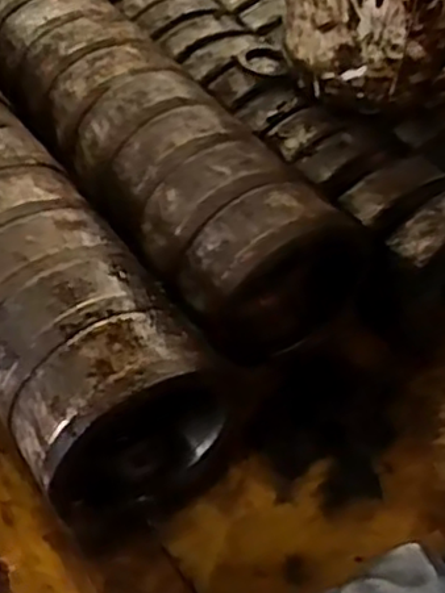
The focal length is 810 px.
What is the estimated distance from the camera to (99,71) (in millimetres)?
1099

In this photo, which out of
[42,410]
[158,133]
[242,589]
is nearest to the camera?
[42,410]

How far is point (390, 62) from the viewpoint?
1050 mm

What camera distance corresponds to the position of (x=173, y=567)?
89.4 centimetres

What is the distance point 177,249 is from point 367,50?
0.369 meters

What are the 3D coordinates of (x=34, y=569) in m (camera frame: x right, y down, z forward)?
(-0.209, 0.305, 0.897)

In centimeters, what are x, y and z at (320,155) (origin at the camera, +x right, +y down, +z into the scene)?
(13.1, -18.8, 108.5)

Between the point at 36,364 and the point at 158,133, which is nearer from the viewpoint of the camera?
the point at 36,364

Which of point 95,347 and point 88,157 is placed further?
point 88,157

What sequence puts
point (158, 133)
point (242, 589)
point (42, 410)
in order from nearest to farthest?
point (42, 410), point (242, 589), point (158, 133)

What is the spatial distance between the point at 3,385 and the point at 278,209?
35.4cm

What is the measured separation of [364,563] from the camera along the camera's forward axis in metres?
0.887

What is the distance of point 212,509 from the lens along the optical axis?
94.2cm

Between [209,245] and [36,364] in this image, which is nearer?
[36,364]

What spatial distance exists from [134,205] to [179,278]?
0.116 m

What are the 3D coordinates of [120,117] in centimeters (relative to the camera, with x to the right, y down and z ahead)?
(-13.2, -23.2, 104.4)

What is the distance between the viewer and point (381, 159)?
1.073 meters

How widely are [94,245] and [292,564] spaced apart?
0.418 m

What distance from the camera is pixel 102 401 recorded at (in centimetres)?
74.8

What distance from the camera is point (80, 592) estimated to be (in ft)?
2.906

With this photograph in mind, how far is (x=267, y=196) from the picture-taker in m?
0.924

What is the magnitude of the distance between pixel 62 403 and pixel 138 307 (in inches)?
5.19

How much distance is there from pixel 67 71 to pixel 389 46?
1.426 feet
